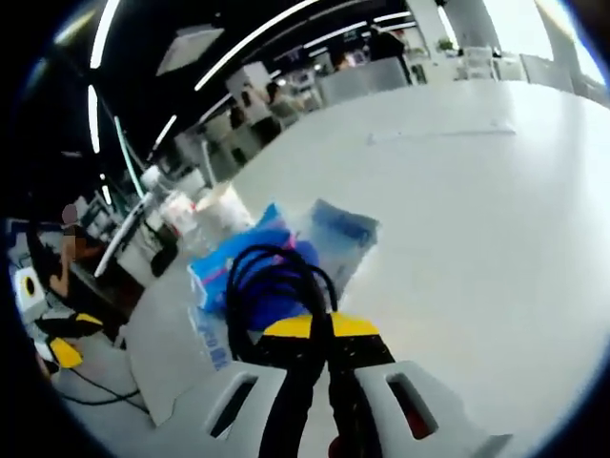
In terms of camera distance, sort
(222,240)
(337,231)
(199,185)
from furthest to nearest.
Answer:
(199,185)
(222,240)
(337,231)

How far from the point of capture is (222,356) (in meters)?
0.144

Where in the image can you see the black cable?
(276,272)

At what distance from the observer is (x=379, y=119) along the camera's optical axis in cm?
43.3

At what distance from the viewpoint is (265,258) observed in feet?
0.579

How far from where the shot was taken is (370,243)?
161 mm

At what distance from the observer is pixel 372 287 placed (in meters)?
0.154

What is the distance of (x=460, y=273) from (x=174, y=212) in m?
0.341

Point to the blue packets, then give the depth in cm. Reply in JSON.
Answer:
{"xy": [213, 272], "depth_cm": 21.1}

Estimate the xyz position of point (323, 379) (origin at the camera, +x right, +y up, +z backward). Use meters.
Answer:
(0.006, -0.110, -0.112)

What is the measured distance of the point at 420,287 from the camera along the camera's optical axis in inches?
5.24

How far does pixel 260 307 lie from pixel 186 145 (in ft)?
17.710

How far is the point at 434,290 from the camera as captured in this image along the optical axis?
126 millimetres

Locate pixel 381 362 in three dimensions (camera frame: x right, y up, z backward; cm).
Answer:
(2.6, -5.3, -6.2)

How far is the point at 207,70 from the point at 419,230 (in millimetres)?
4852

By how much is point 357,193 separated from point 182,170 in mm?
5347

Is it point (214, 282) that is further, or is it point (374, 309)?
point (214, 282)

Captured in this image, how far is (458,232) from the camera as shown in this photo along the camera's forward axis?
0.484 ft

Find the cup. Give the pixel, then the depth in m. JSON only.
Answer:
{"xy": [225, 210], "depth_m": 0.250}

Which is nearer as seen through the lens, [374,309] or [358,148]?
[374,309]
